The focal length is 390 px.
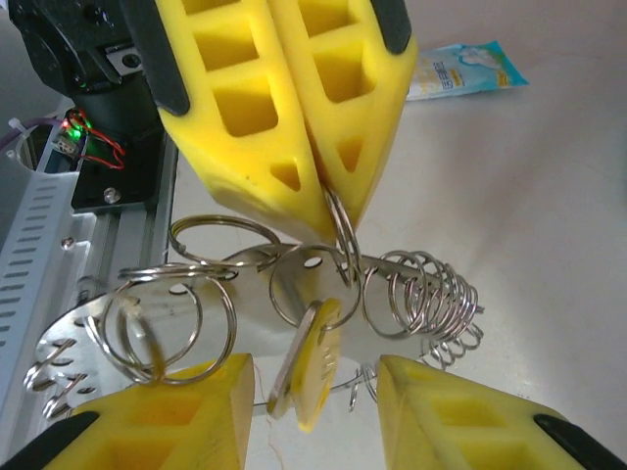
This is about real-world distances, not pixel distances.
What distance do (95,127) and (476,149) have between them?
34.3cm

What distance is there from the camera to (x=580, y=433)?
6.0 cm

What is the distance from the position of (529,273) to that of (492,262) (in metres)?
0.027

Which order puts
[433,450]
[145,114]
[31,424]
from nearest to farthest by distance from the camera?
[433,450] < [31,424] < [145,114]

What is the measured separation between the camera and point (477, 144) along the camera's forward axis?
1.196 ft

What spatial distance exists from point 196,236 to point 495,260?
23.3 centimetres

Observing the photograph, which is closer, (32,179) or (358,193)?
(358,193)

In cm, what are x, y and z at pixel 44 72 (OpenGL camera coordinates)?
(-19.6, 11.9, -28.0)

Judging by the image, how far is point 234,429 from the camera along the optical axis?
0.245 ft

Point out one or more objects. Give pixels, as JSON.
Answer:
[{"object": "yellow-headed key", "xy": [315, 367]}]

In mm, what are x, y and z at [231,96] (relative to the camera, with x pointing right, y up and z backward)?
(-15, 25, -70)

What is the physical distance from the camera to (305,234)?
8.0 cm

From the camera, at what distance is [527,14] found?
50.8 cm

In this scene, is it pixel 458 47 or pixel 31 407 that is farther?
pixel 458 47

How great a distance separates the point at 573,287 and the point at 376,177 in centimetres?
26.9

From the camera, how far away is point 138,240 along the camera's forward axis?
0.307m

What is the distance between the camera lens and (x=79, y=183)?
1.080 feet

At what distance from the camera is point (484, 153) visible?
357mm
